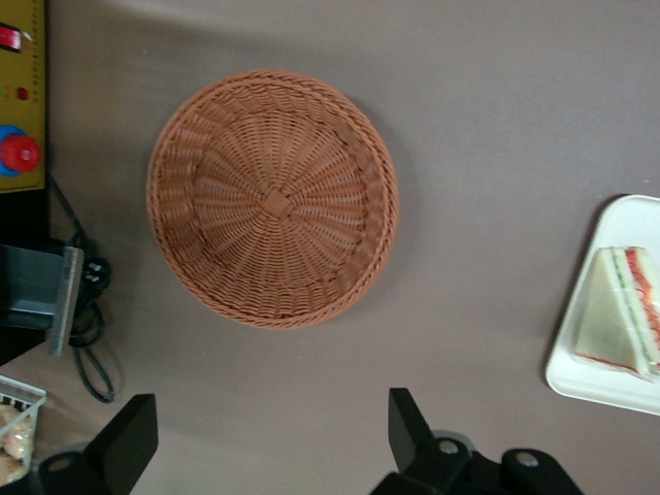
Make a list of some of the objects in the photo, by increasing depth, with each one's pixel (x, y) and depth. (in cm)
1. wrapped sandwich: [619, 328]; 43.2 cm
2. yellow control box: [23, 83]; 45.7 cm
3. white rectangular tray: [629, 220]; 46.3 cm
4. brown wicker basket: [272, 197]; 48.6 cm
5. white plastic basket: [27, 399]; 61.3 cm

